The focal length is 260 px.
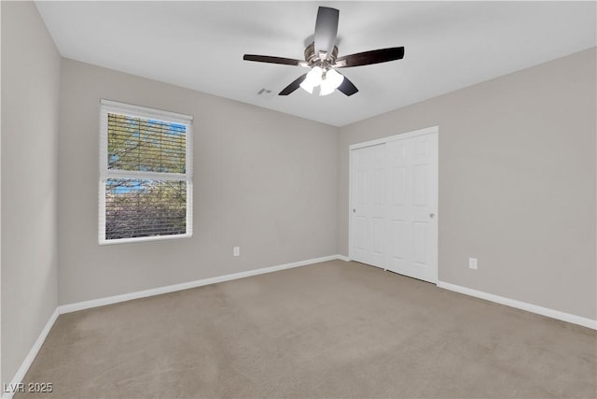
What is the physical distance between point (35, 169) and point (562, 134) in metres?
4.53

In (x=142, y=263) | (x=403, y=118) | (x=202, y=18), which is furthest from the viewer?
(x=403, y=118)

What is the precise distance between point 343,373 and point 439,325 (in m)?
1.18

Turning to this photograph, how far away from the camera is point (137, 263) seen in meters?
2.96

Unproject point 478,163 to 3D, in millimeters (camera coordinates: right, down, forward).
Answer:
(2128, -429, 3102)

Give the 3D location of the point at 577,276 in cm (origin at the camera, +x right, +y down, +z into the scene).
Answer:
(257, 70, 242)

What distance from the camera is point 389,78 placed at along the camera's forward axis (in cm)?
295

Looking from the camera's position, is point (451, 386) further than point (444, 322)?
No

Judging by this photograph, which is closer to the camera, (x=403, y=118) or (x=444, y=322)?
(x=444, y=322)

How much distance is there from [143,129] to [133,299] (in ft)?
6.28

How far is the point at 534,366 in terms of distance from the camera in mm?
1794

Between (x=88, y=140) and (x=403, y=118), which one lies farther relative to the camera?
(x=403, y=118)

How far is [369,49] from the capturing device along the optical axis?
241 cm

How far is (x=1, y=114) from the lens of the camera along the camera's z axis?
1.42 meters

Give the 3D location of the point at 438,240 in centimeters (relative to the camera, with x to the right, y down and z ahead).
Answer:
(185, 54, 347)

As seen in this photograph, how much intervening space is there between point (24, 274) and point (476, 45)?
12.9 feet

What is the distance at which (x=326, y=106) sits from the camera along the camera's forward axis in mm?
3908

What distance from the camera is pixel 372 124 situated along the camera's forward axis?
4359 mm

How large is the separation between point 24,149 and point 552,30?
4.02 meters

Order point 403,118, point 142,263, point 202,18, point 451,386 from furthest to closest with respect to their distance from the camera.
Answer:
point 403,118 → point 142,263 → point 202,18 → point 451,386

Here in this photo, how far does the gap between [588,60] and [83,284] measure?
5.27 meters

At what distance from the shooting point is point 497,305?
112 inches

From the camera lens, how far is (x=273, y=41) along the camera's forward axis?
7.57 feet
